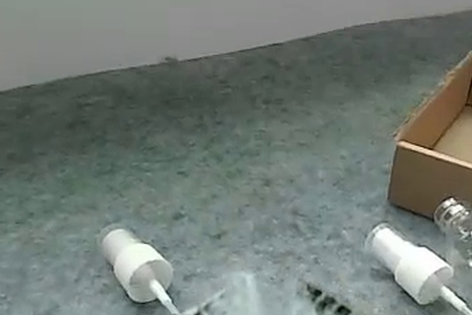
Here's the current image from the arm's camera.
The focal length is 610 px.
[request] Give me a length estimate for the small white cylindrical cap near x=419, y=269.
A) 154 millimeters
B) 25 millimeters
C) 84 millimeters
D) 46 millimeters
[reply] D
[request] width of the small white cylindrical cap near x=419, y=269?
[reply] 19 millimeters.
[request] What distance separates the small white cylindrical cap near x=419, y=269 from the camera?
A) 184 millimeters
B) 284 millimeters
[reply] B
